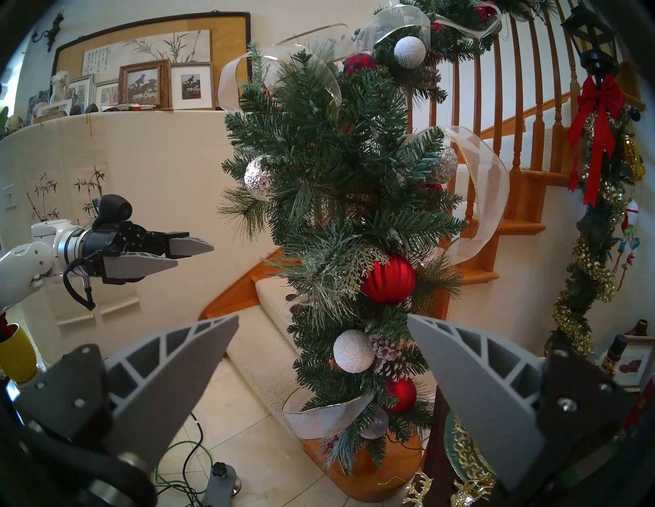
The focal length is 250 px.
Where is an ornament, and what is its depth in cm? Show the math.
Position in the image: (353, 353)
Endpoints: (344, 332), (361, 371)
Apparent span = sqrt((361 - 344)**2 + (371 - 332)**2) = 43 px
Real span ~ 6.6 cm
Distance = focal length * real span / apparent span = 250 * 6.6 / 43 = 38.4 cm
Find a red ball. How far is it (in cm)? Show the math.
Position in the image: (390, 284)
Endpoints: (373, 300), (407, 261)
Apparent span = sqrt((407 - 373)**2 + (300 - 261)**2) = 52 px
Real span ~ 7.1 cm
Distance = focal length * real span / apparent span = 250 * 7.1 / 52 = 34.1 cm
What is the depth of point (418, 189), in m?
0.31
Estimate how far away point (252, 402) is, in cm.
122.7
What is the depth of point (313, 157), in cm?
32.6
